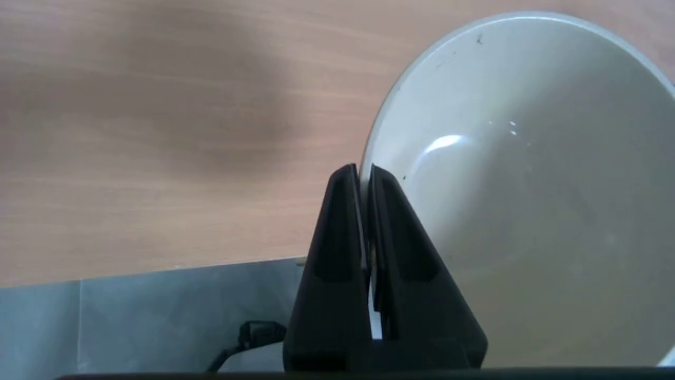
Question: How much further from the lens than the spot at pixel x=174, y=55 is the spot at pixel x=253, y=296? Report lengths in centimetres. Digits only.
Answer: 74.5

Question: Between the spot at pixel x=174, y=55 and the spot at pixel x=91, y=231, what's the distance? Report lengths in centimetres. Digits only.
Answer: 15.0

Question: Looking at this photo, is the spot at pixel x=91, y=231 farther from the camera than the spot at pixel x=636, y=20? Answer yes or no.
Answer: No.

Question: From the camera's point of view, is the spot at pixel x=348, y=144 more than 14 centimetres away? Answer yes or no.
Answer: Yes.

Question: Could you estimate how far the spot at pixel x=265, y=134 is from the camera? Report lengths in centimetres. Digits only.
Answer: 29.8

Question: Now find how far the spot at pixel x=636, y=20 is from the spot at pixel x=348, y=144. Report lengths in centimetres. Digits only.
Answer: 62.0

